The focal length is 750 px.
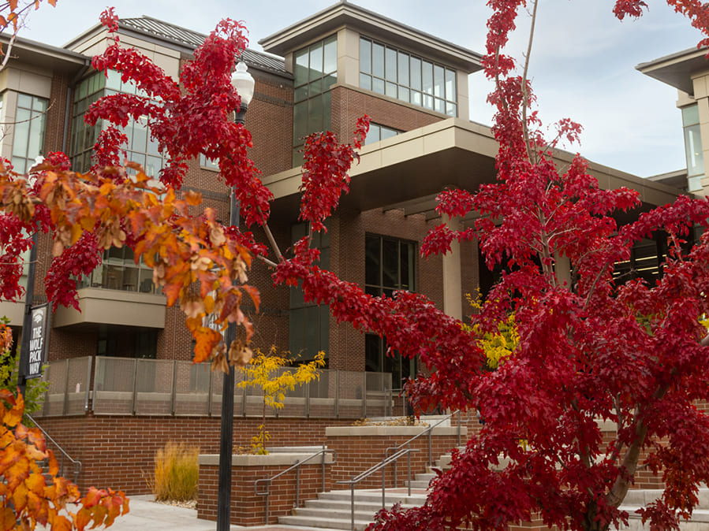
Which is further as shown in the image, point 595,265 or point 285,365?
point 285,365

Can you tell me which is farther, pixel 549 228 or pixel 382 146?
pixel 382 146

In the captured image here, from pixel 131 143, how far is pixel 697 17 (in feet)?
86.3

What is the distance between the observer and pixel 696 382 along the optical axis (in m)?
5.58

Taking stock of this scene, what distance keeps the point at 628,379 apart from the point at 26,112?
3115cm

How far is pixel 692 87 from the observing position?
3296cm

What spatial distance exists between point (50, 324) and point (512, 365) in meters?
28.8

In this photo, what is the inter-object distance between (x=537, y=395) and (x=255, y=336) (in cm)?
2770

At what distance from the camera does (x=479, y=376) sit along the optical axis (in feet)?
18.9

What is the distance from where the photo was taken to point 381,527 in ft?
19.0

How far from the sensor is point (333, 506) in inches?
639

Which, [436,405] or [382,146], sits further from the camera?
[382,146]

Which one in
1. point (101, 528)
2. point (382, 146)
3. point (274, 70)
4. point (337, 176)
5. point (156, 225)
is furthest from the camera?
point (274, 70)

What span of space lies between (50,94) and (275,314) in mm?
13523

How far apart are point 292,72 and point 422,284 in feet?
40.7

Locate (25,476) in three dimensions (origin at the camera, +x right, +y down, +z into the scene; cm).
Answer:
(-109, 70, 250)

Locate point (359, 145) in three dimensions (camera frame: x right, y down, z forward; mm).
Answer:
(47, -1201, 7520)

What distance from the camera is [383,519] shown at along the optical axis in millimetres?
6070

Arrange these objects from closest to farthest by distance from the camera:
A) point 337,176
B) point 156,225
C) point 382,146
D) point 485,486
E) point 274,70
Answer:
point 156,225 → point 485,486 → point 337,176 → point 382,146 → point 274,70

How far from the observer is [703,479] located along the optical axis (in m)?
5.38

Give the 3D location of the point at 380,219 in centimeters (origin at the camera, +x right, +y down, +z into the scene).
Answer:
(126, -223, 3644)

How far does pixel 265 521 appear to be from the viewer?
51.9 feet

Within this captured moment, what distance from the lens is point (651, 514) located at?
19.4 feet
